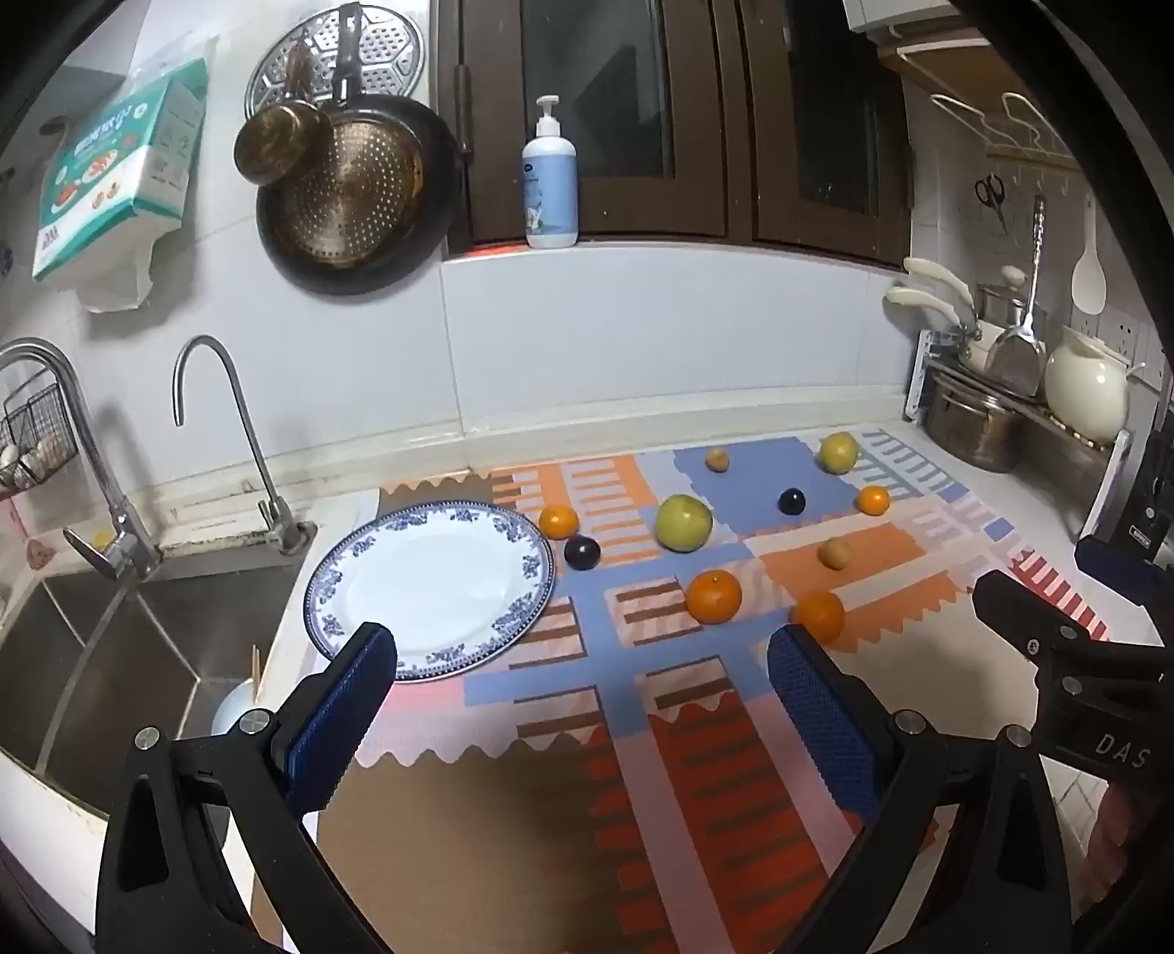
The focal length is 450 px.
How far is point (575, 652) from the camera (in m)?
0.301
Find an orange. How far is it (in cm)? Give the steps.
Location: (715, 591)
Edge pixels: (713, 570), (713, 624)
Apparent size = 624 - 570 = 54 px
True size: about 3.9 cm
Distance = focal length * true size / apparent size = 450 * 3.9 / 54 = 32.5 cm
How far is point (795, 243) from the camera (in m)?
0.532
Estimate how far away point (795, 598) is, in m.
0.327
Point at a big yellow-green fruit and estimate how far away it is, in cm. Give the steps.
Location: (682, 518)
Edge pixels: (673, 550), (693, 497)
Apparent size = sqrt((693 - 673)^2 + (550 - 497)^2) = 57 px
True size: about 4.8 cm
Distance = focal length * true size / apparent size = 450 * 4.8 / 57 = 37.9 cm
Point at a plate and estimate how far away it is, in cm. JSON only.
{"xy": [458, 577], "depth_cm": 36.6}
